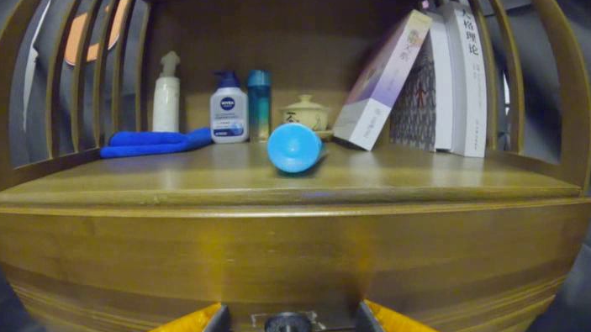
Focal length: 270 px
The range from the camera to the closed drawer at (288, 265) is 117 millimetres.
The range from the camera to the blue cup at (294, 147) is 154 millimetres.
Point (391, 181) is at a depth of 140 millimetres.
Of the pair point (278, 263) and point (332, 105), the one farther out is point (332, 105).
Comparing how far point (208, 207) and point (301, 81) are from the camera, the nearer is point (208, 207).
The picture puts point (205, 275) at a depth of 116 millimetres.
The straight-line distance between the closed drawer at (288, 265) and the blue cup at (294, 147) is 75 millimetres.
